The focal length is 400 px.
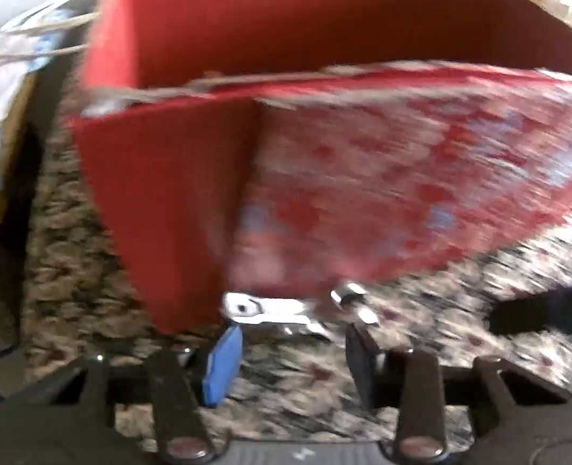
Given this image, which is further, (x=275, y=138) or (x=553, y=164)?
(x=553, y=164)

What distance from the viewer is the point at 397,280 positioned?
0.707 ft

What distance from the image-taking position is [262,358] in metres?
0.183

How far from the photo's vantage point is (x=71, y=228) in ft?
0.723

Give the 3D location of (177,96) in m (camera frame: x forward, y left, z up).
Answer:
(0.093, 0.027, 0.034)

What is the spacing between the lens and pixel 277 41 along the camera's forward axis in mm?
276

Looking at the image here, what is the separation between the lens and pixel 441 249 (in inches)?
7.86

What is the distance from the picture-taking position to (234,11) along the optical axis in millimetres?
246

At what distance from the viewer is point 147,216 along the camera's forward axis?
0.386ft

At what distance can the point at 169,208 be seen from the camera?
4.66 inches

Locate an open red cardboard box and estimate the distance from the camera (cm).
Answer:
[326,178], 12.6 cm

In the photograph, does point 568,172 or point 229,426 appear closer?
point 229,426

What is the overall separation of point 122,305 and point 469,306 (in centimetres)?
19.0

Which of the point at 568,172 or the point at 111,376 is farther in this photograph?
the point at 568,172

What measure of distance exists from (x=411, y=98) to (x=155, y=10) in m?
0.205

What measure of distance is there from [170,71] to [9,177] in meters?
0.162

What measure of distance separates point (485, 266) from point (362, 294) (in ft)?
0.307

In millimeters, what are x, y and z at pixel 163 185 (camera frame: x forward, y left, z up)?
(110, 35, 13)
